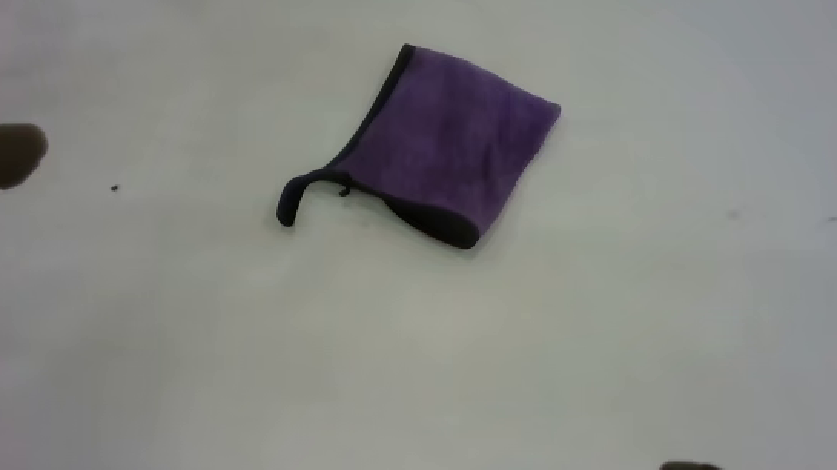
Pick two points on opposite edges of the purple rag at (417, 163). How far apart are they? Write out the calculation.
Real size: about 10.4 cm
Endpoints: (359, 127), (498, 213)
Size in the image = sqrt((498 - 359)^2 + (213 - 127)^2) = 163 px
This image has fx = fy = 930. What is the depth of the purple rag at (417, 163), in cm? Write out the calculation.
Depth = focal length * real size / size in the image = 930 * 10.4 / 163 = 59.3 cm
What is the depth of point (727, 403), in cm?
50.4
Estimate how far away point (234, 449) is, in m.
0.483
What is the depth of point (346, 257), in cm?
54.0
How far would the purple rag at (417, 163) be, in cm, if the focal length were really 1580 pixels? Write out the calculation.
Depth = focal length * real size / size in the image = 1580 * 10.4 / 163 = 100.8 cm
